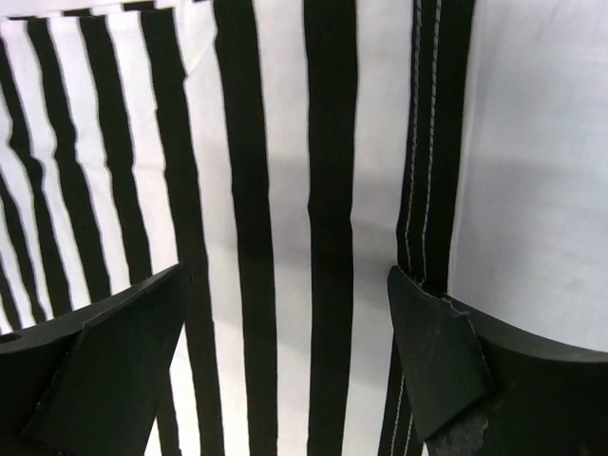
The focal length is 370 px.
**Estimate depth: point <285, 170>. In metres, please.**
0.154 metres

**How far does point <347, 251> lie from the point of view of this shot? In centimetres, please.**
15.5 centimetres

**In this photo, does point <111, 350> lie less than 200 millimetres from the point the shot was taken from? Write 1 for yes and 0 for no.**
1

